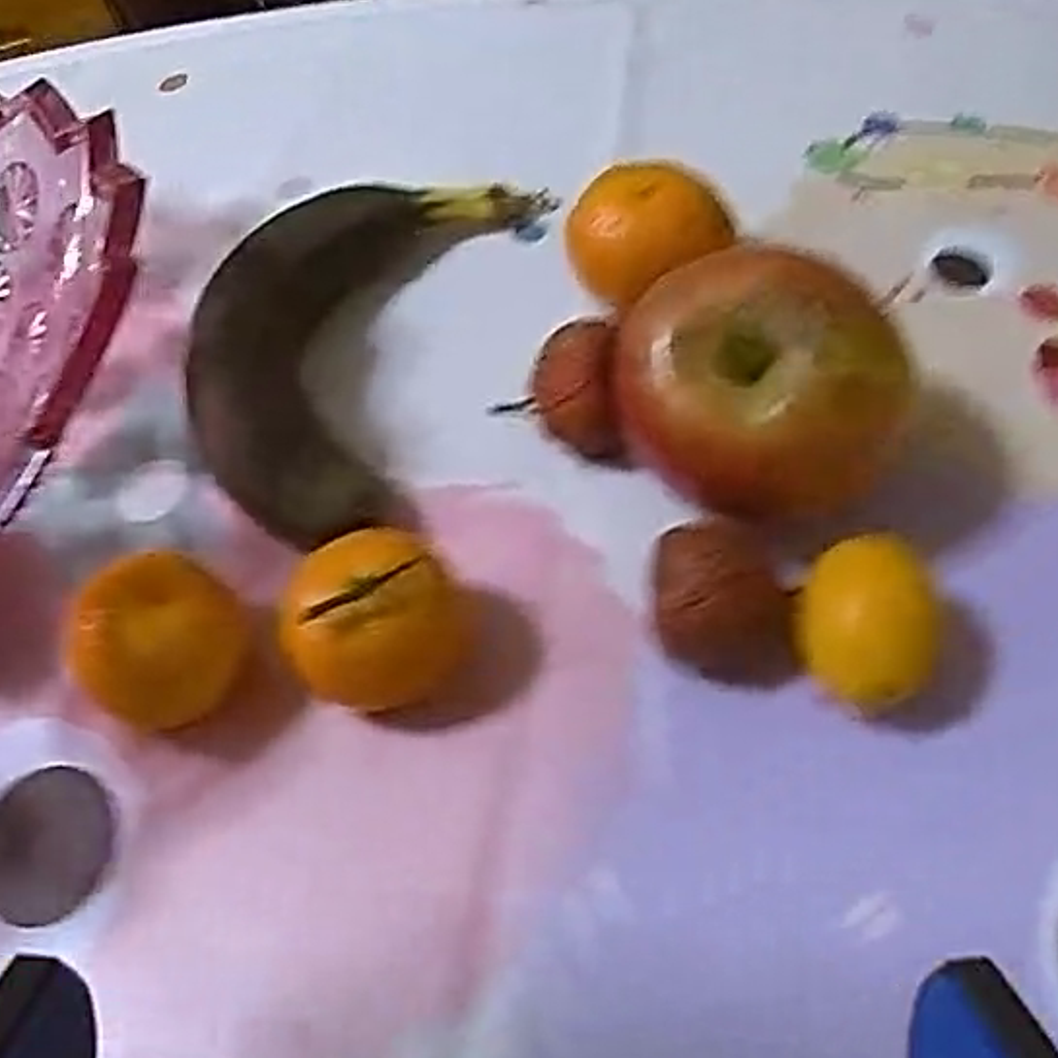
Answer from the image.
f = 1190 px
Query: To grasp the red apple seen at column 761, row 373, what opening width is needed? A rough figure will do. Spell it out.
Result: Six centimetres
Query: Say the depth of the red apple seen at column 761, row 373. A rough figure will do. Spell it out.
Result: Twenty-four centimetres
